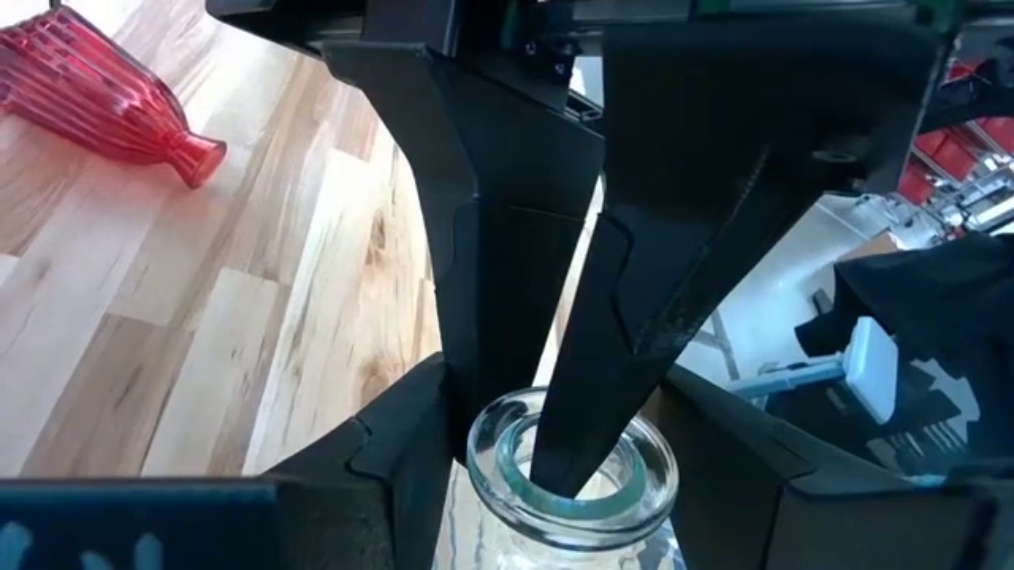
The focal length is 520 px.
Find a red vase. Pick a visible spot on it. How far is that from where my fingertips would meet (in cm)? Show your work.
Where the fingertips would meet: pixel (557, 379), depth ≈ 11.0 cm
Red vase: pixel (80, 87), depth ≈ 28.6 cm
Forward = object depth − fingertip depth = 28.6 − 11.0 = 17.6 cm
Right of the fingertips ≈ -25.2 cm
Down from the fingertips ≈ -13.3 cm
Straight-line distance = √(forward² + right² + down²) = √(17.6² + (-25.2)² + (-13.3)²) = 33.5 cm
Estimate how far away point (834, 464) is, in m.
0.063
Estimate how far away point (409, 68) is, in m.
0.072
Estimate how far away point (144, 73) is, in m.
0.304
